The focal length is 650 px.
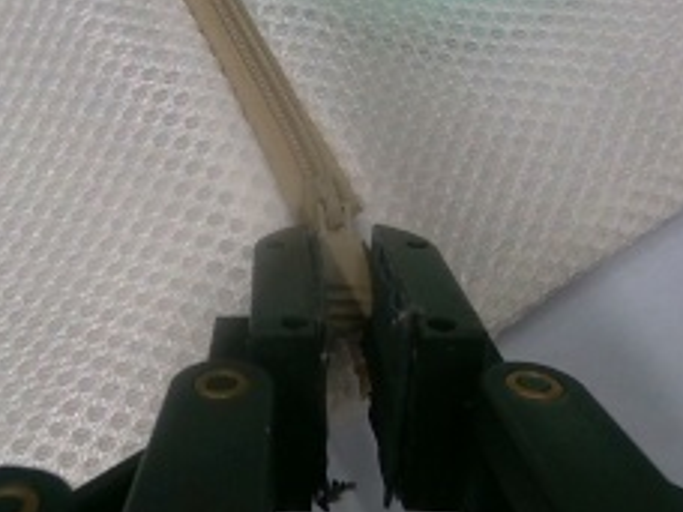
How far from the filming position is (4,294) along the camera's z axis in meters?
0.11

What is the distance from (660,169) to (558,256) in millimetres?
30

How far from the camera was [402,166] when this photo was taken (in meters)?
0.13

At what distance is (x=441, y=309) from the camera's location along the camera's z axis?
79mm

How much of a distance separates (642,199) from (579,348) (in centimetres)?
3.4

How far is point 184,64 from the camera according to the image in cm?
12.2

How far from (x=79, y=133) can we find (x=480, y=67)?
0.09 m

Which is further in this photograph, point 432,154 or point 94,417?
point 432,154

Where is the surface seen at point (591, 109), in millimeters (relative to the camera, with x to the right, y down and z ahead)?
(53, -31, 144)

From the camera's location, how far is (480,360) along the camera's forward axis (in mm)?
75

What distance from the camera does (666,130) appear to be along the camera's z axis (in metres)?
0.14

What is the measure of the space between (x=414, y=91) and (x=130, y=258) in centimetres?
7.3

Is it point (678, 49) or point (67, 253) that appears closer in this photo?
point (67, 253)

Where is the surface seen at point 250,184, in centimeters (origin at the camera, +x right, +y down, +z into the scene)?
(-1.6, -1.2, 11.1)

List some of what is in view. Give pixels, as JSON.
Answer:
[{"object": "zipper band", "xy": [241, 31]}]

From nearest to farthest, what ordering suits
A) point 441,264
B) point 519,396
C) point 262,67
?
point 519,396
point 441,264
point 262,67

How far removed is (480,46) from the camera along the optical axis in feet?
0.49

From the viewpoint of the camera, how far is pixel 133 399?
3.84 inches
